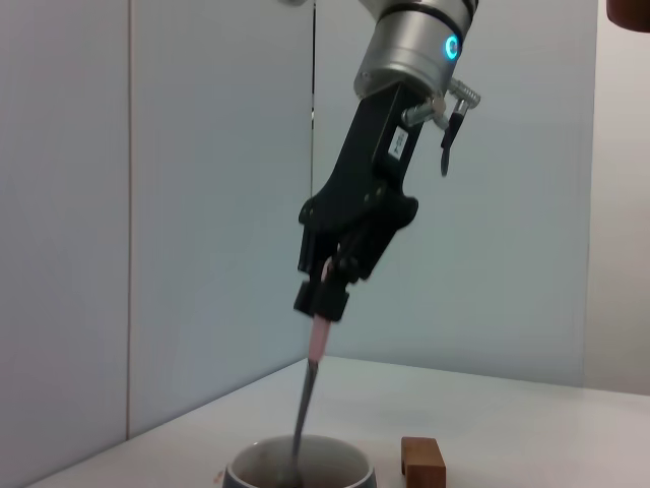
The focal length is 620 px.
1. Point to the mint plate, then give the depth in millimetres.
can't see any mint plate
